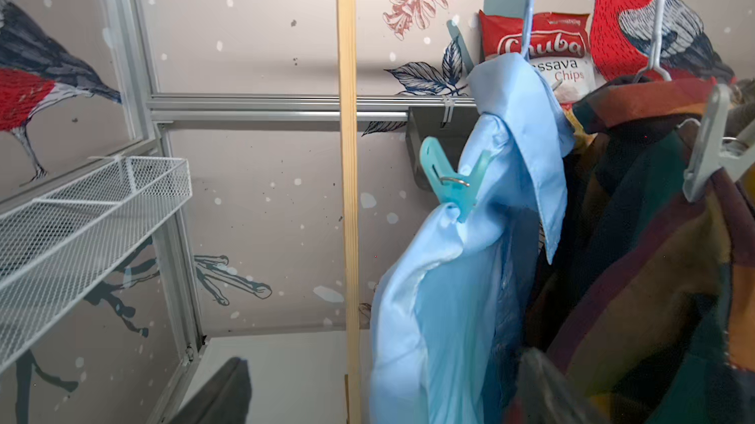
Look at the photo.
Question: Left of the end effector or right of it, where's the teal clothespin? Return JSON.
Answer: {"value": "right"}

